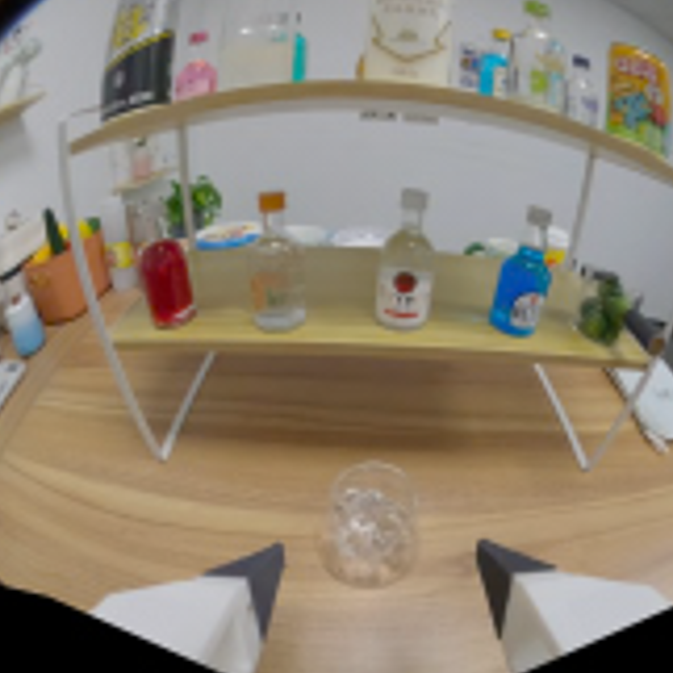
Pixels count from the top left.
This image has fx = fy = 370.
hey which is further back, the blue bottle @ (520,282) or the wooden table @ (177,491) The wooden table
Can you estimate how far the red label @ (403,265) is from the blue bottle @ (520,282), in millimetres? About 87 mm
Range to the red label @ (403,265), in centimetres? About 23.5 cm
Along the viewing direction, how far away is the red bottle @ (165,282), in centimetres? About 25.2 cm
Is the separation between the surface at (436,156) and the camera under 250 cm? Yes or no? Yes
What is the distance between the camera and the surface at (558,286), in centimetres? About 34.8 cm
